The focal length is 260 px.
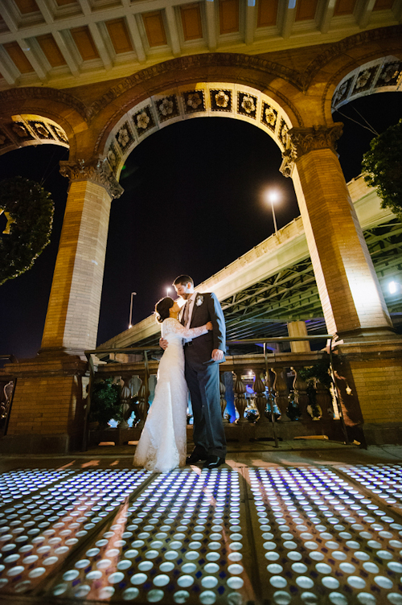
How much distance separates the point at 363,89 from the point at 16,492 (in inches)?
486

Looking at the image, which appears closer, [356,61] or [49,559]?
[49,559]

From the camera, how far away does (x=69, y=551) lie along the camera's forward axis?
126cm

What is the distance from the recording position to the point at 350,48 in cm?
762

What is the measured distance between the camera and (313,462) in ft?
9.48

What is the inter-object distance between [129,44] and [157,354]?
32.0 metres

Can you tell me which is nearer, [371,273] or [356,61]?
[371,273]

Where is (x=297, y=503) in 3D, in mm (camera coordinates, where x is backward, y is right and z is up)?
(-1743, 661, -1368)

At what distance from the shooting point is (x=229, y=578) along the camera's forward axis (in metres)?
1.04

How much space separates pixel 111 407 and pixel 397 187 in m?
6.86

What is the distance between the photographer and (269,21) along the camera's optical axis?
802 cm

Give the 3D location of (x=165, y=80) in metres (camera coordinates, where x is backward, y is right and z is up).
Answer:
(-8.34, -1.17, 7.26)

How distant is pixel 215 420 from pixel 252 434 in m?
1.74

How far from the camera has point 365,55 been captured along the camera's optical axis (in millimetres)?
7500

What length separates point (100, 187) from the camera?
7309mm

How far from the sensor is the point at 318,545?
4.07 ft

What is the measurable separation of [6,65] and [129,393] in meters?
11.3

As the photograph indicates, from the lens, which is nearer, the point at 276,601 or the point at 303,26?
the point at 276,601

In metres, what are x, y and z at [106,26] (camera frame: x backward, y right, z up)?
(-7.98, -2.95, 8.63)

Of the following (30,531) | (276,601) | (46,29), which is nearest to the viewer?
(276,601)

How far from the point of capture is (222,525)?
146cm

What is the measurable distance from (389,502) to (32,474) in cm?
335

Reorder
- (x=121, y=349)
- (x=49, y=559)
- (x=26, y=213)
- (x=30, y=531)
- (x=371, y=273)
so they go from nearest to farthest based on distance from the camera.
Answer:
(x=49, y=559)
(x=30, y=531)
(x=121, y=349)
(x=371, y=273)
(x=26, y=213)
